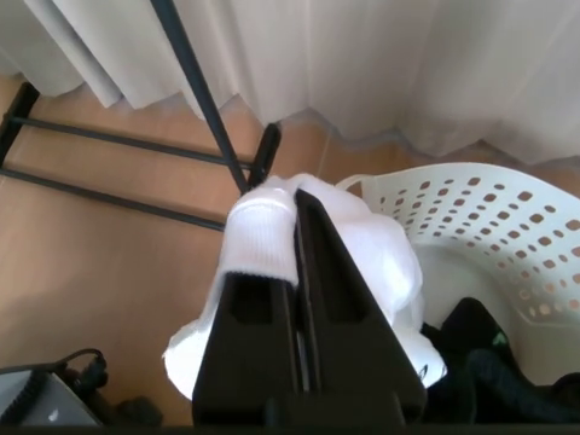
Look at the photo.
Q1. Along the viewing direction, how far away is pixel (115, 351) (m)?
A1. 0.833 m

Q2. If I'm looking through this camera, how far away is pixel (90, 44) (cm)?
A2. 79.5 cm

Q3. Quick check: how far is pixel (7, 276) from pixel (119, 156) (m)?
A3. 0.406 m

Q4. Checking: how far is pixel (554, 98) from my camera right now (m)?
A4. 0.702 m

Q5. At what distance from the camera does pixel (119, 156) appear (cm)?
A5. 100.3 cm

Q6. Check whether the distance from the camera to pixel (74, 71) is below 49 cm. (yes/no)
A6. No

